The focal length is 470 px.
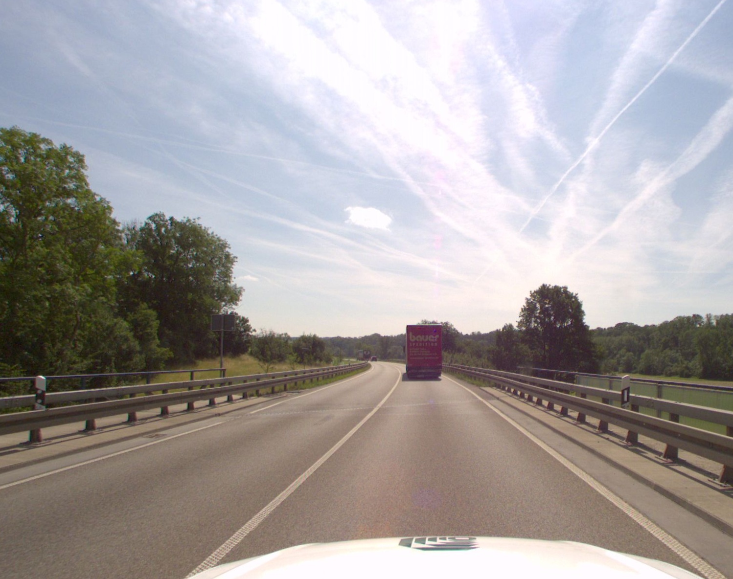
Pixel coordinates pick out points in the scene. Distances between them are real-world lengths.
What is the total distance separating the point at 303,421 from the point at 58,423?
16.3 feet

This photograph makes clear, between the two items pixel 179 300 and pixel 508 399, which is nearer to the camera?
pixel 508 399

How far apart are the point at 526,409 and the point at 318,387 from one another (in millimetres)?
15054

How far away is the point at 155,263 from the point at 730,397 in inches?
2759

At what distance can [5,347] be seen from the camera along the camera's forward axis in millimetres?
34290

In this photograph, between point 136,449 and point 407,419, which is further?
point 407,419

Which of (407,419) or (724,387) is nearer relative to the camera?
(724,387)

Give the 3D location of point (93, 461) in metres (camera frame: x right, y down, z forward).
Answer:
(-4.18, 2.67, 7.74)

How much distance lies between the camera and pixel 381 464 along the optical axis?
6.52 metres

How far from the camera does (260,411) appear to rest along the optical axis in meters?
14.7

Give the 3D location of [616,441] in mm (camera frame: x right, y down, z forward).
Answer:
(4233, 2505, 7277)

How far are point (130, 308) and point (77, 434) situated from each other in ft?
205

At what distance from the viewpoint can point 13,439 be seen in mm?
8899

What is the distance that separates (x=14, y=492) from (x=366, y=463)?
4160mm

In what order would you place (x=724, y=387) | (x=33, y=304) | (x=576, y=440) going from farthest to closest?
(x=33, y=304) → (x=576, y=440) → (x=724, y=387)

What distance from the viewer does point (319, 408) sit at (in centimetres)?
1502

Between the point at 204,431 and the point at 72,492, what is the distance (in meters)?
5.02

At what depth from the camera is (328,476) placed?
5983mm

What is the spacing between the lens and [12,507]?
5352mm

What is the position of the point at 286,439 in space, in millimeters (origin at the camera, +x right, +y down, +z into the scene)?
(-1496, 2869, 9121)

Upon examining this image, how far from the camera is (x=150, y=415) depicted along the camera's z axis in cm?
1251

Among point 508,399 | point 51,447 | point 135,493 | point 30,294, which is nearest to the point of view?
point 135,493

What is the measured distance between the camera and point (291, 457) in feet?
24.4
